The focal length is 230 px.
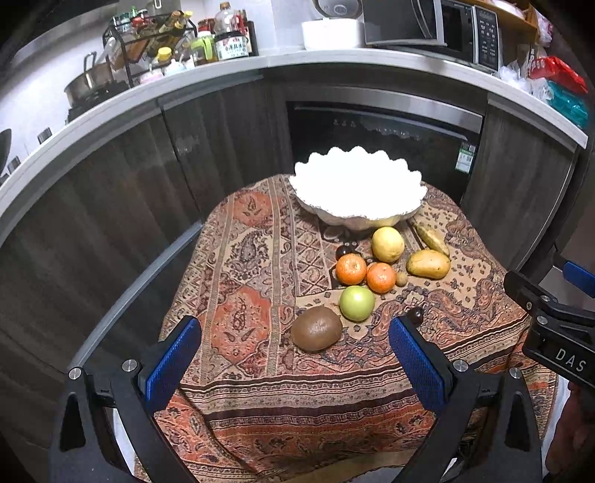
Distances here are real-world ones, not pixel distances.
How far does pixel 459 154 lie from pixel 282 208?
49.9 cm

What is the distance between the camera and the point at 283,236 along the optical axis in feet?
1.431

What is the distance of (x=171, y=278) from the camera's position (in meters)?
0.557

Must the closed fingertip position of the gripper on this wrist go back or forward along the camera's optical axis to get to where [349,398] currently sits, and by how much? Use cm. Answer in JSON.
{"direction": "forward", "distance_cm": 9.6}

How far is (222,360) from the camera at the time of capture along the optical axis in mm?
276

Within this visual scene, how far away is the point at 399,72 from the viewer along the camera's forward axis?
1.288ft

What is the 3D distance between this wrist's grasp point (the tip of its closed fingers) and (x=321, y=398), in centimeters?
17.7

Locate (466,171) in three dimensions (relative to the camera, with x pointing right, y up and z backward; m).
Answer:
(0.475, 0.224, -0.470)

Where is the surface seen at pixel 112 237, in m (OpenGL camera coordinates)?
(-0.390, 0.031, -0.374)

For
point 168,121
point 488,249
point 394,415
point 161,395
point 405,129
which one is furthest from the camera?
point 488,249

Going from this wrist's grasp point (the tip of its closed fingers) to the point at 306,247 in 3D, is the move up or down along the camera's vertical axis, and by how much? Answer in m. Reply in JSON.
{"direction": "up", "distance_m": 0.044}

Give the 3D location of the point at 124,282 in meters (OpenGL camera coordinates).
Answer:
(-0.404, -0.071, -0.431)

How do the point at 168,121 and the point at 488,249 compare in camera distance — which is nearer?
the point at 168,121

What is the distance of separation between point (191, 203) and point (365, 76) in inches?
22.66

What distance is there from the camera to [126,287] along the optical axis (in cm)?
44.0

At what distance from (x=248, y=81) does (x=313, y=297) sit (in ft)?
2.026

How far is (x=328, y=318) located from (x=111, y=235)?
457 millimetres

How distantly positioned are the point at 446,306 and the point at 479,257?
15.3 centimetres

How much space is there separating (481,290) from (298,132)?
27.09 inches

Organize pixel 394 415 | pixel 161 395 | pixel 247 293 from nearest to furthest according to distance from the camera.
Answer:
pixel 161 395 → pixel 394 415 → pixel 247 293

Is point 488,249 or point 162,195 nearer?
point 162,195

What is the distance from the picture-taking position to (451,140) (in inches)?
17.44

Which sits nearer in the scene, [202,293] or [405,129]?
[202,293]

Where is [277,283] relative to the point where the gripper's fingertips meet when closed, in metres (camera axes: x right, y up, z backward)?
(-0.026, -0.015, -0.231)

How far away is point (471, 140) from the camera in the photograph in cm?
40.6

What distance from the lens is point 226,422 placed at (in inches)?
8.31

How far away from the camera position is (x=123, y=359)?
0.451 metres
